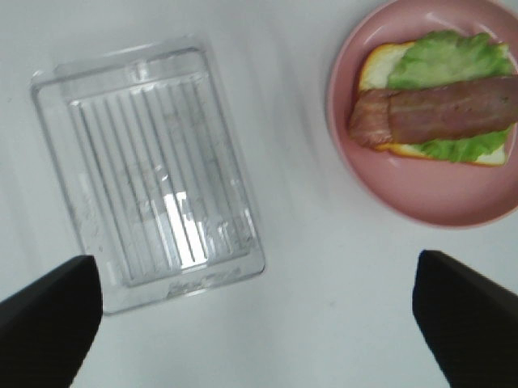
i need the depth for the sandwich @ (438,93)
Measure in cm. Leave out the unit.
33.6
Along the gripper's forward direction, how far do the fingertips have left to the bacon @ (456,111) (cm)? Leave out the unit.
23.1
What is the two-direction offset between the gripper axis and the sandwich @ (438,93) (cm)? Leave out the unit. Positive means right and up.
(15.4, 1.8)
Please state the horizontal and vertical adjustment that aligns the gripper's axis with the bacon @ (456,111). Measure in cm. Leave out the unit. Positive means right and up.
(17.0, 0.4)
